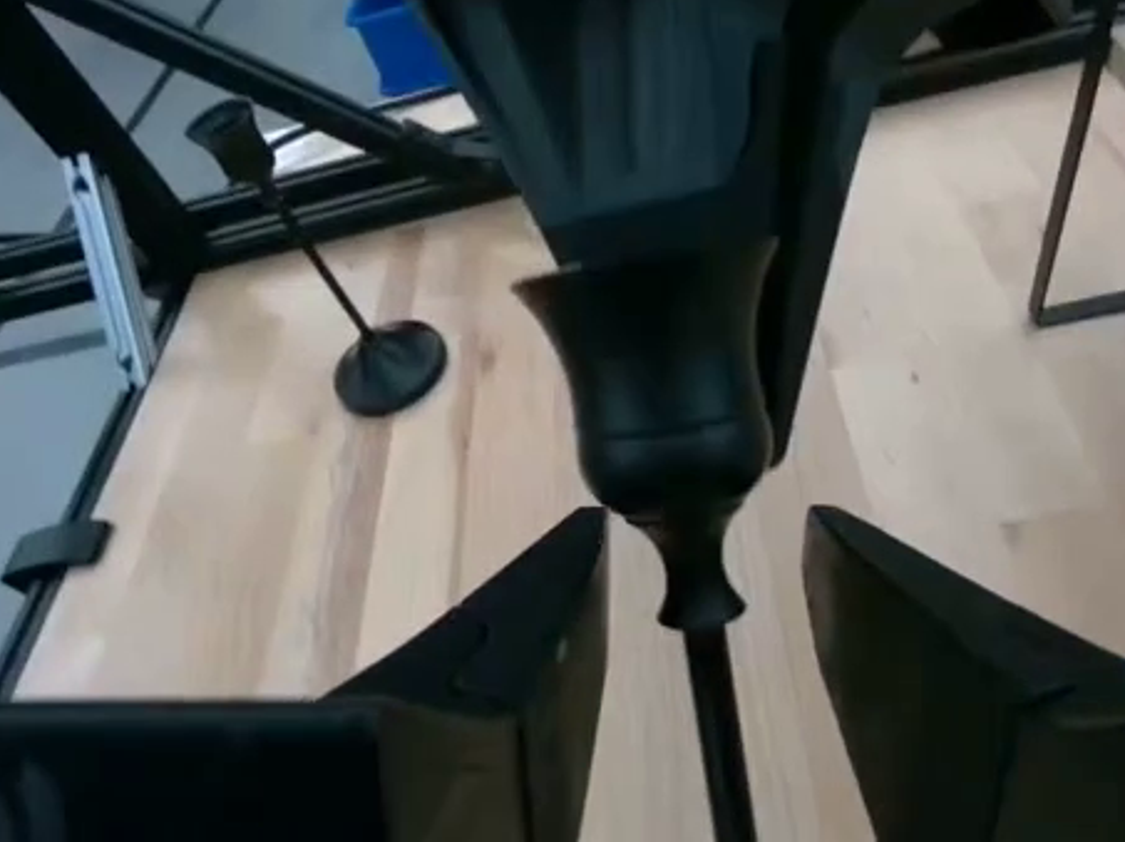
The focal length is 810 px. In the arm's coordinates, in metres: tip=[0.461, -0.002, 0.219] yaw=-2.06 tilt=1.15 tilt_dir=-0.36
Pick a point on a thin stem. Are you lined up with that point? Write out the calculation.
Thin stem: at (701, 691)
Going straight down, the gripper lands at: (701, 532)
Gap right in the image ~ -0.003 m
Gap up in the image ~ -0.021 m
Image right, in the arm's axes = (cos(yaw), sin(yaw)) = (cos(-2.06), sin(-2.06)) = (-0.470, -0.883)
Image up, in the arm's axes = (-sin(yaw), cos(yaw)) = (0.883, -0.470)
Move = gap right * image right + gap up * image up = -0.003 * (-0.470, -0.883) + (-0.021) * (0.883, -0.470) = (-0.017, 0.013) m
New position = tip + move = (0.461, -0.002) + (-0.017, 0.013) = (0.444, 0.011) m
Length of the move = sqrt((-0.017)**2 + 0.013**2) = 0.021 m
Lined up (within 0.02 m)? 0.021 >= 0.02, so no
